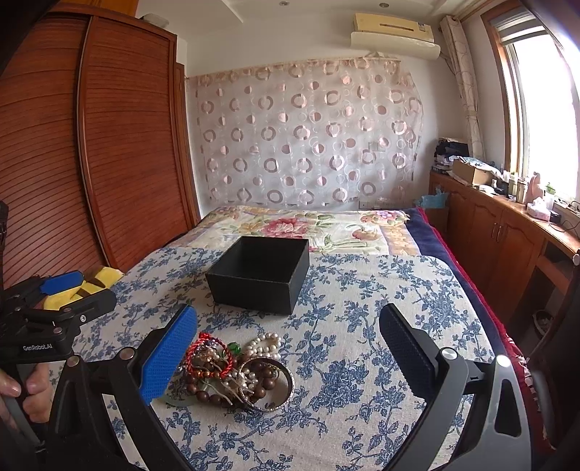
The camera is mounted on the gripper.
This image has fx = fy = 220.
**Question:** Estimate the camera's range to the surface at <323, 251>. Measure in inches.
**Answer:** About 40 in.

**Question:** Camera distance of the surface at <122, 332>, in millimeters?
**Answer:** Approximately 261 mm.

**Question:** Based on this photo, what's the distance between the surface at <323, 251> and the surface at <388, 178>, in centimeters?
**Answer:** roughly 139 cm

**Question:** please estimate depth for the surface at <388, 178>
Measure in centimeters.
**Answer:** About 194 cm from the camera.

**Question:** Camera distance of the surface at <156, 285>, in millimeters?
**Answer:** 379 mm or so.

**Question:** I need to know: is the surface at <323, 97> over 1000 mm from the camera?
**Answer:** yes

